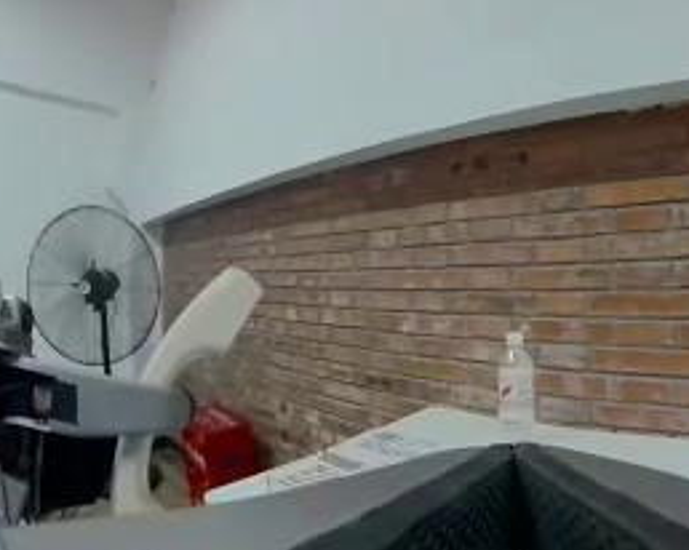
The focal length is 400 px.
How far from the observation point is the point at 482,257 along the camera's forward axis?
945mm

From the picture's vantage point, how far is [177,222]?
2.663m

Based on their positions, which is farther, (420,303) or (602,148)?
(420,303)

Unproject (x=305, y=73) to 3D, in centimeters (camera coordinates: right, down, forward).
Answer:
(-16.2, -66.3, 132.6)

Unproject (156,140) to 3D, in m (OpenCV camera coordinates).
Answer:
(-1.263, -0.835, 2.681)

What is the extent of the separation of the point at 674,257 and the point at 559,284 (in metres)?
0.257

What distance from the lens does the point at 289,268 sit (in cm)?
160.7

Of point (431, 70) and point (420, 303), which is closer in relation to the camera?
point (431, 70)

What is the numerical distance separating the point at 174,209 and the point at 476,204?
5.887 ft

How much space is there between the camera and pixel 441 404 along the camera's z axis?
3.420ft

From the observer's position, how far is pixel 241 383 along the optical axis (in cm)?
193.2

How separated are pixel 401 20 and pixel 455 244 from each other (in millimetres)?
632

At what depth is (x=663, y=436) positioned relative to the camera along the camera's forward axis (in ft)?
1.971

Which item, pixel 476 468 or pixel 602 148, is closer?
pixel 476 468

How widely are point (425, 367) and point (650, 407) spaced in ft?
1.936

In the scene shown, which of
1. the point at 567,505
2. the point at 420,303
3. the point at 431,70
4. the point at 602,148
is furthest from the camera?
the point at 420,303

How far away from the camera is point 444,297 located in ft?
3.393

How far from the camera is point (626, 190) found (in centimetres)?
66.5

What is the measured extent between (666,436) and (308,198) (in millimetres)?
1336

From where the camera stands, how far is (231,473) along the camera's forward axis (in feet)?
5.437

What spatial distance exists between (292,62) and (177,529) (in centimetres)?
155.2

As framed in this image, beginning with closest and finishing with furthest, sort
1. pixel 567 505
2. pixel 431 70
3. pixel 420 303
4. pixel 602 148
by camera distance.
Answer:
1. pixel 567 505
2. pixel 602 148
3. pixel 431 70
4. pixel 420 303

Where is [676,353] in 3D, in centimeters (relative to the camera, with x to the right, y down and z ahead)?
(61.3, 16.9, 58.5)
